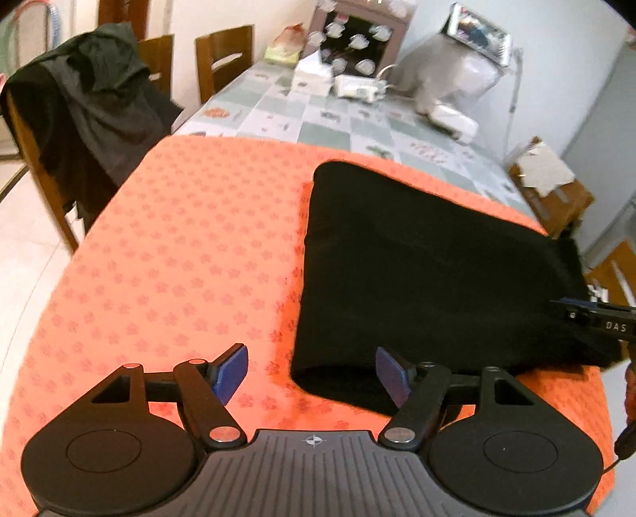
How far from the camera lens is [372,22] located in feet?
1.978

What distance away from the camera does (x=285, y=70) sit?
2.443 feet

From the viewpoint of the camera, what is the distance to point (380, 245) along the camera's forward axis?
30.2 cm

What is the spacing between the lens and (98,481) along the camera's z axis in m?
0.036

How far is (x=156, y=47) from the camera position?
0.469m

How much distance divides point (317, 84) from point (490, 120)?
2.863 feet

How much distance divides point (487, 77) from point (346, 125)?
0.453 meters

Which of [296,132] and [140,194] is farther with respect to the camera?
[296,132]

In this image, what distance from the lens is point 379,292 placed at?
0.261m

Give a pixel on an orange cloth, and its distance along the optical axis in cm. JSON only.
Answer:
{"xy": [167, 247], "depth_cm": 26.7}

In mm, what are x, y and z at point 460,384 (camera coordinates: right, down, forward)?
(44, 32, 77)

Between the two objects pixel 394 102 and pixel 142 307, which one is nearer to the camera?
pixel 142 307

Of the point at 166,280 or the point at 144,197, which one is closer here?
the point at 166,280

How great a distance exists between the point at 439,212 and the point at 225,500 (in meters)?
0.381

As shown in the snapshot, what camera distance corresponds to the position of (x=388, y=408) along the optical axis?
22.2 centimetres

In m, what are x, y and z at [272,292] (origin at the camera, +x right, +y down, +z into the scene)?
(-0.036, 0.015, 0.271)

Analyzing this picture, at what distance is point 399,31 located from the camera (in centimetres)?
61.2

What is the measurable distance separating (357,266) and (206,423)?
0.748ft
